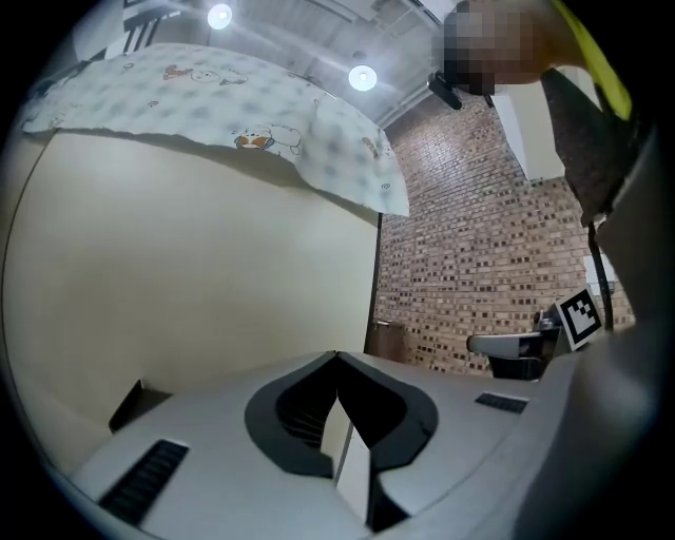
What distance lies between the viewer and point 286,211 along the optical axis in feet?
0.820

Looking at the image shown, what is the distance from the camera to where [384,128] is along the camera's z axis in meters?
3.150

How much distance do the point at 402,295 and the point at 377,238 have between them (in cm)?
182.6

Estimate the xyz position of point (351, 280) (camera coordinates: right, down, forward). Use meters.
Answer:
(0.026, 0.020, 0.317)

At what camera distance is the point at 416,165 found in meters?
2.192

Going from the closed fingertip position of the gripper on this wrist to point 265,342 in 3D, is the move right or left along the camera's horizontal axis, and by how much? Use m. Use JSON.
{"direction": "left", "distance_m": 0.118}

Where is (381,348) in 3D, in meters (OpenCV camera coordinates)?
(0.437, 0.808, 1.510)

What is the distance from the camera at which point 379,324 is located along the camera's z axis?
1.578 m

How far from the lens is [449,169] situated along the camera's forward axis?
65.95 inches

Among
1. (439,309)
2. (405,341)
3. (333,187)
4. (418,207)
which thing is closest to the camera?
(333,187)

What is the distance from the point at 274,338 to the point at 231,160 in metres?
0.292

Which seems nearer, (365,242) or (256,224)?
(256,224)

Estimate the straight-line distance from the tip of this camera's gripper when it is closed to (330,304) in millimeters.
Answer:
176

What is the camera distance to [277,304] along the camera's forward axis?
23.1 centimetres

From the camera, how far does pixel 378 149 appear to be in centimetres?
39.6

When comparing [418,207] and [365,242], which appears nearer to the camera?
[365,242]

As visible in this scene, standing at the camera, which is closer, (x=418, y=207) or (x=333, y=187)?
(x=333, y=187)

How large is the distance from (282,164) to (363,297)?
0.305 metres

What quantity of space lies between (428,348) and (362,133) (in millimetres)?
1934

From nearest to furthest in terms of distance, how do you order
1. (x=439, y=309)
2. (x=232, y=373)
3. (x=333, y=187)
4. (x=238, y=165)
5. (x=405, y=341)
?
(x=232, y=373) < (x=238, y=165) < (x=333, y=187) < (x=439, y=309) < (x=405, y=341)

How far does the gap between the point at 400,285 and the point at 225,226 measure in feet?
6.972

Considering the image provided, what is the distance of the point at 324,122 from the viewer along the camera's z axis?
1.003ft

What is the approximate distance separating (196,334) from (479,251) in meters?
1.981

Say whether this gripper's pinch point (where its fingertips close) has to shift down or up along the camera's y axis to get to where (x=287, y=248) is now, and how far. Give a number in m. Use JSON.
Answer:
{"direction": "up", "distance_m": 0.088}

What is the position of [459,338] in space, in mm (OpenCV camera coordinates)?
(1188, 671, 1280)

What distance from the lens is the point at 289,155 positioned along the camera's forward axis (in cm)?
21.7

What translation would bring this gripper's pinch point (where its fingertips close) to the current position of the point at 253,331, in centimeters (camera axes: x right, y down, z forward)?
(-13.1, 3.6, 9.7)
